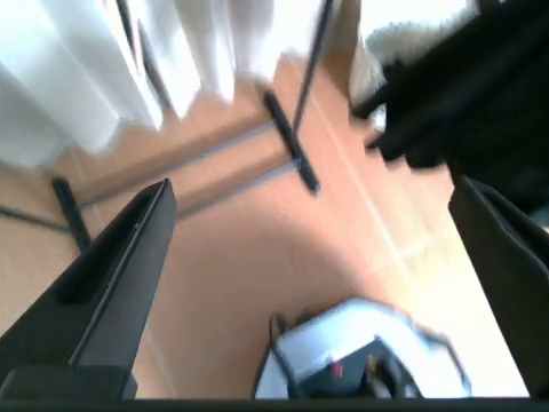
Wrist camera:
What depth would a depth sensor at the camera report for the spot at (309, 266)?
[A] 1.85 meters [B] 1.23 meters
B
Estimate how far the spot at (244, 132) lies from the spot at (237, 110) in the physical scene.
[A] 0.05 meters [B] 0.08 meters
B
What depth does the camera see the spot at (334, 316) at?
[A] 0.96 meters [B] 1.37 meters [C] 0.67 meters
A
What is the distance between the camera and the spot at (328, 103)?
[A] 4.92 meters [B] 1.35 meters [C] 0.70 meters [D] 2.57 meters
B
